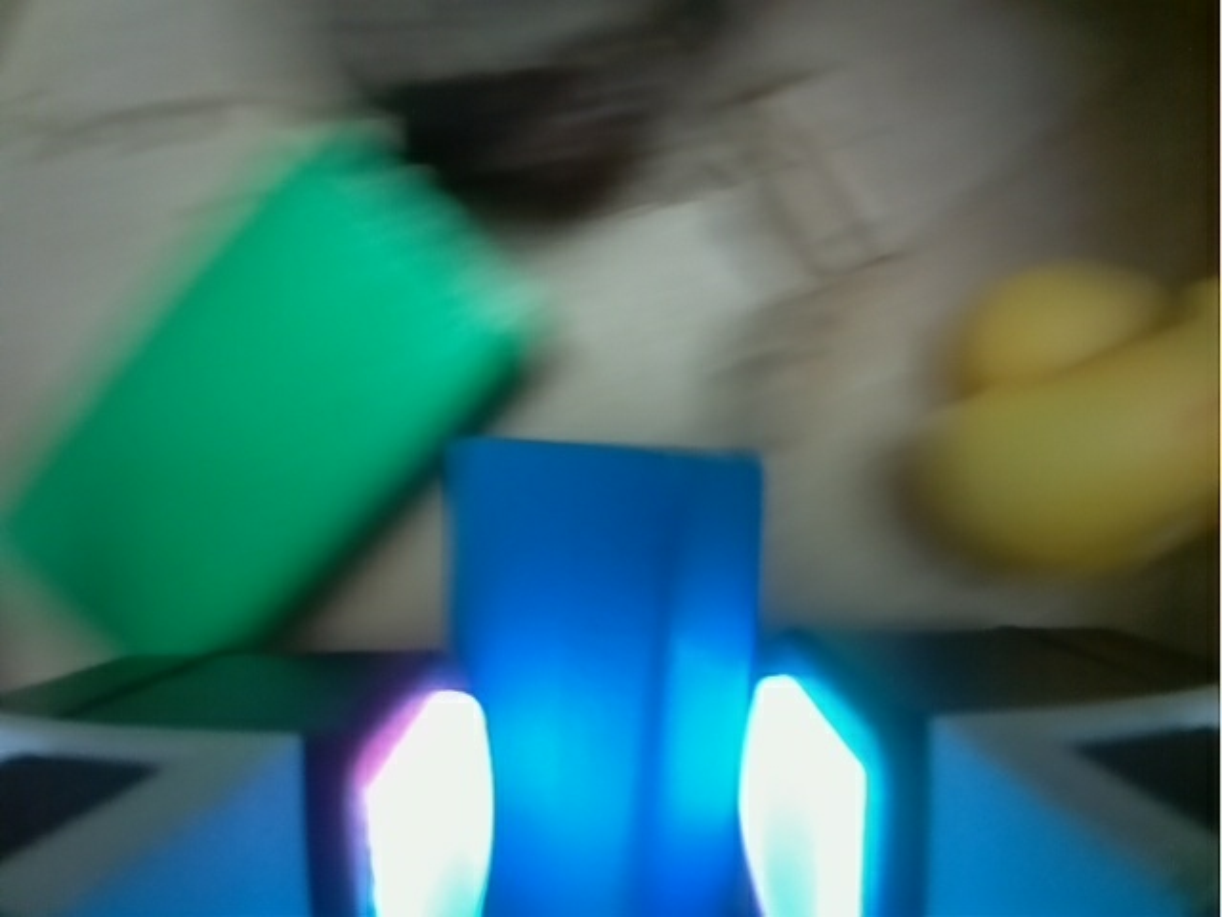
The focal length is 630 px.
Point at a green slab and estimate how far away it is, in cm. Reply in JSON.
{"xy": [350, 325], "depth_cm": 6.7}
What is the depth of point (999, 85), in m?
0.072
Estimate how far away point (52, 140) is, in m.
0.080
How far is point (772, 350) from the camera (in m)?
0.077
